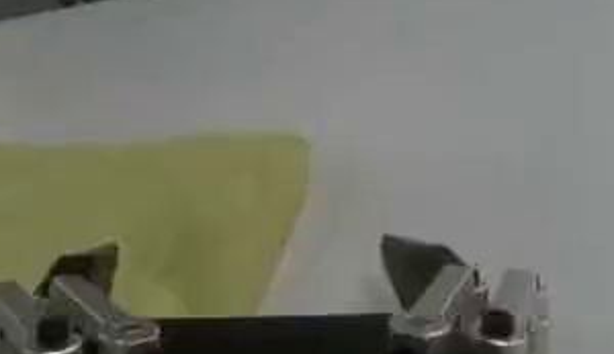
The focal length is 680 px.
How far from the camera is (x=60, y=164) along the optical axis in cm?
37.4

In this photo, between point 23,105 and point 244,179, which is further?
point 23,105

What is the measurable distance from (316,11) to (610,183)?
25.7 centimetres

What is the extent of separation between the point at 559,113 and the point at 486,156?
1.48 inches

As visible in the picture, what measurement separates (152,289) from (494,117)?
0.161 metres

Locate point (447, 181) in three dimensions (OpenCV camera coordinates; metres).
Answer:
(0.054, 0.001, 0.274)

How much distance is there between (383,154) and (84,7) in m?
0.469

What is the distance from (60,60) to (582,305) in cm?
46.3

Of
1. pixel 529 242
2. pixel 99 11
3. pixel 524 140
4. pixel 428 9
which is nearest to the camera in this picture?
pixel 529 242

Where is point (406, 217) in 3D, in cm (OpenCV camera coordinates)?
(3.7, 1.5, 26.5)

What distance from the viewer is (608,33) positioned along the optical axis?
0.325 metres

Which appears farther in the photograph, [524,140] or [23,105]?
[23,105]

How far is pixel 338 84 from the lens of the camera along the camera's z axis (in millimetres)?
363

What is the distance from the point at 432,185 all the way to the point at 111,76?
288 millimetres

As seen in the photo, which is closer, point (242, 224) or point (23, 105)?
point (242, 224)

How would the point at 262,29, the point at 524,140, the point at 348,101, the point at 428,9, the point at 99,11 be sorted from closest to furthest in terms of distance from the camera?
the point at 524,140 → the point at 348,101 → the point at 428,9 → the point at 262,29 → the point at 99,11

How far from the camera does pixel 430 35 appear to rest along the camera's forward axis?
378 millimetres

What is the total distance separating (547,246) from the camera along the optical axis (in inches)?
9.19

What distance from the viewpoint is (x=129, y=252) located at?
0.963 ft

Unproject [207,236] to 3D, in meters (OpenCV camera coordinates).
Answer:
(-0.042, 0.025, 0.287)

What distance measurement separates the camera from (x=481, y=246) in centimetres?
24.2

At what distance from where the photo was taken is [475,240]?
244 mm

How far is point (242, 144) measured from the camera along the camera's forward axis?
0.337 metres
